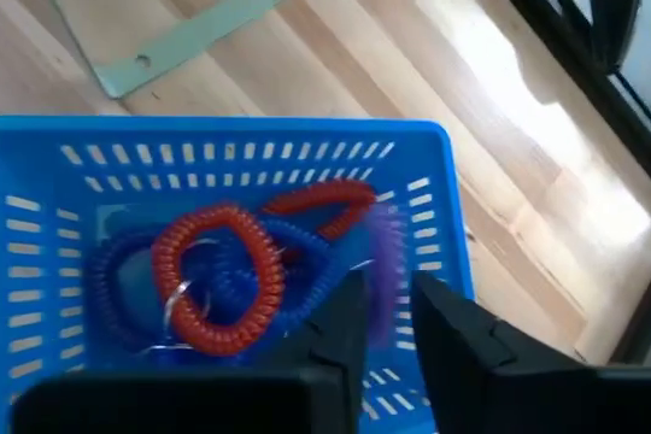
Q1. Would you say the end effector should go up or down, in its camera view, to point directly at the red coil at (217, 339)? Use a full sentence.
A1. Aiming the end effector at the red coil at (217, 339) requires, in the camera image, a move down.

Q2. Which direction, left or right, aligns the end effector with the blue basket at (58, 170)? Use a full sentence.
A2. The blue basket is positioned to the gripper's left.

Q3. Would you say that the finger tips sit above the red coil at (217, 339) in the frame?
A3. Yes.

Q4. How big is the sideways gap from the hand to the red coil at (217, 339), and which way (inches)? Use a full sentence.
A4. Laterally, the red coil at (217, 339) lies away from the gripper tips by 2.3 in left.

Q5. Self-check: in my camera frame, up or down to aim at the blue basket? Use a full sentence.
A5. Per the wrist feed, pointing the jaws at the blue basket needs a move up.

